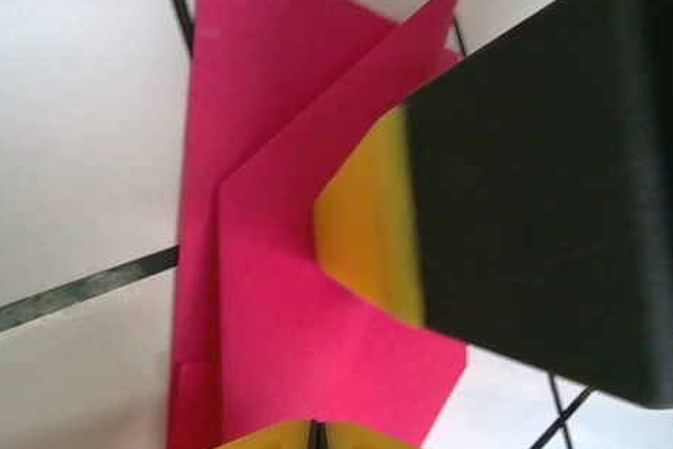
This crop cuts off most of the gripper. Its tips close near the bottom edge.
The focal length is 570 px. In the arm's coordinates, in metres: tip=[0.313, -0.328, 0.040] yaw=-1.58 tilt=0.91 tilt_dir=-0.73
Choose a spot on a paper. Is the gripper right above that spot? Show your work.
Paper: at (286, 250)
Where the gripper would land: (224, 425)
Error right in the image ≈ 0.015 m
Error up in the image ≈ 0.038 m
Image right, in the arm's axes = (cos(yaw), sin(yaw)) = (cos(-1.58), sin(-1.58)) = (-0.009, -1.000)
Image up, in the arm's axes = (-sin(yaw), cos(yaw)) = (1.000, -0.009)
Move = error right * image right + error up * image up = 0.015 * (-0.009, -1.000) + 0.038 * (1.000, -0.009) = (0.038, -0.015) m
Goal = tip + move = (0.313, -0.328) + (0.038, -0.015) = (0.351, -0.343) m
Length of the move = sqrt(0.038^2 + (-0.015)^2) = 0.041 m
Lined up (within 0.02 m)? 0.041 >= 0.02, so no
